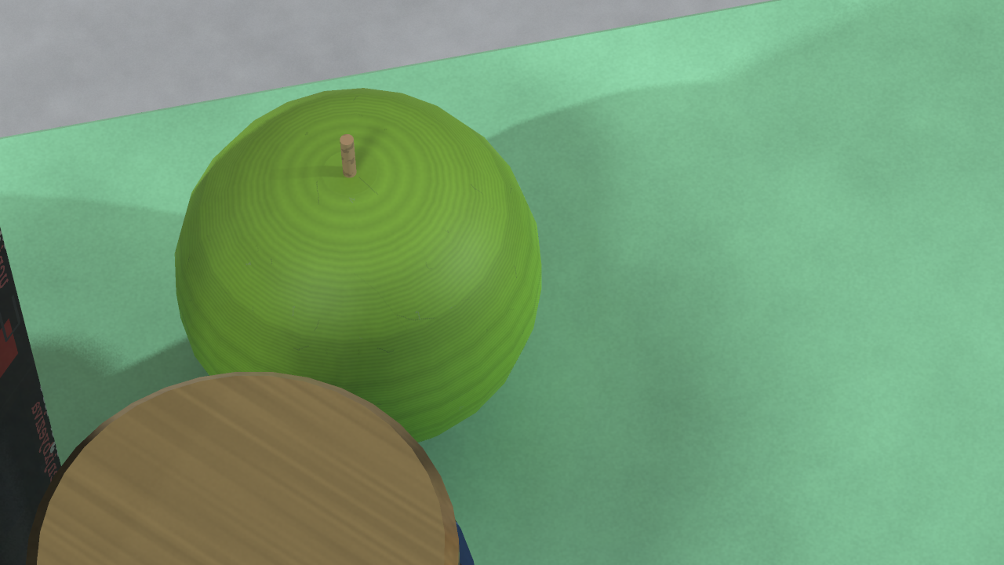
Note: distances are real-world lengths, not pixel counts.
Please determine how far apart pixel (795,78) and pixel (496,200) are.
About 109 millimetres.

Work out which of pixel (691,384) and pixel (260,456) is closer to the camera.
pixel (260,456)

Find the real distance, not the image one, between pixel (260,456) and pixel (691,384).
The distance is about 174 millimetres.

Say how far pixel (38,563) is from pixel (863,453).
The distance is about 211 millimetres.

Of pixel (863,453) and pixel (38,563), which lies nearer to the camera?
Looks like pixel (38,563).

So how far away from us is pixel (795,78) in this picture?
About 675 millimetres.

